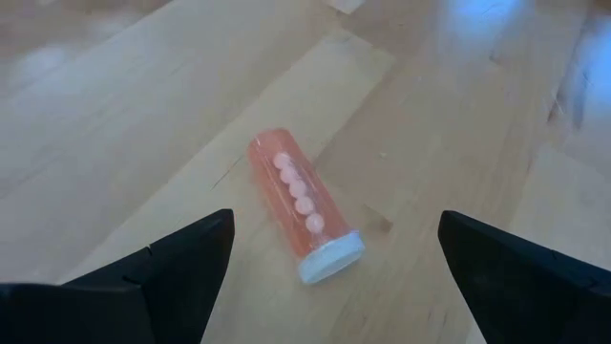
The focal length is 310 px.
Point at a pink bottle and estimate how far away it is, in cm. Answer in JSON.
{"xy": [327, 245], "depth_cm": 12.2}
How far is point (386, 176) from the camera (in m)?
0.154
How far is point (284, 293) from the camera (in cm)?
12.3
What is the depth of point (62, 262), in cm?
12.0
